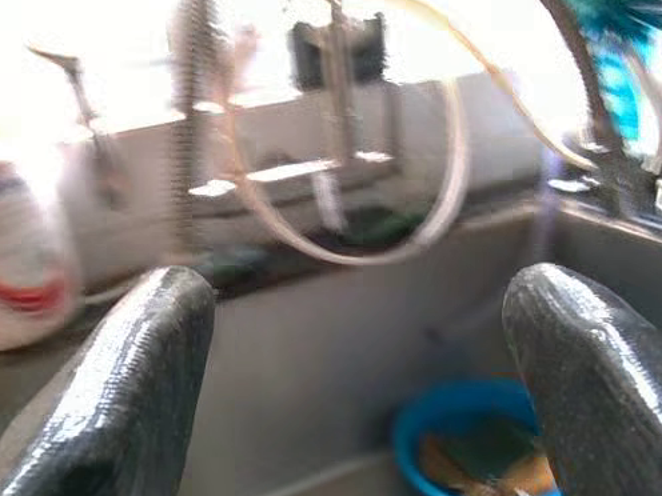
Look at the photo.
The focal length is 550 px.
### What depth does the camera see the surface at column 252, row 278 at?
429mm

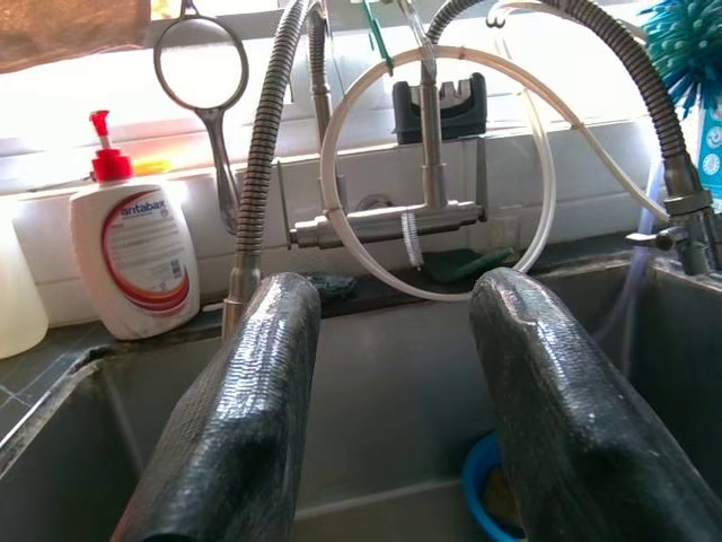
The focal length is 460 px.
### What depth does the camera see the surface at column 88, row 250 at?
357mm

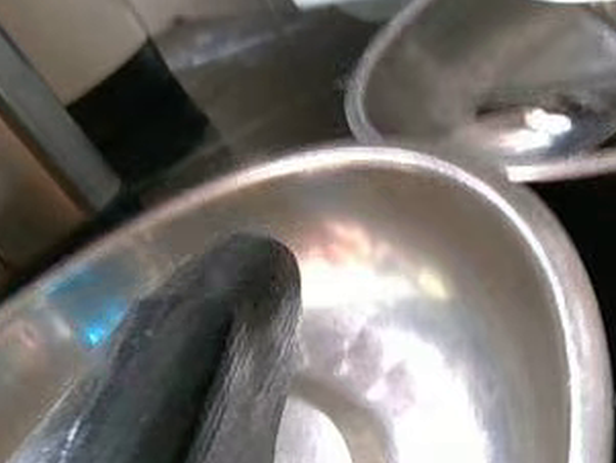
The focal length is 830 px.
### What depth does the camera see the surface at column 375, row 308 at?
175mm

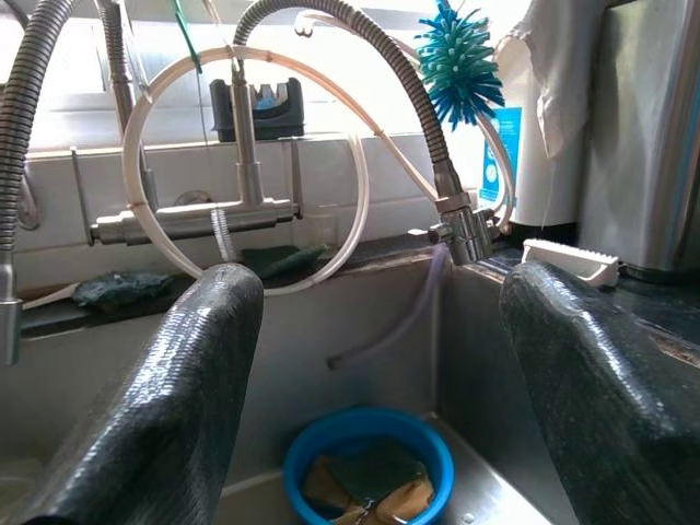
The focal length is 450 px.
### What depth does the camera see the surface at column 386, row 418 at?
489mm

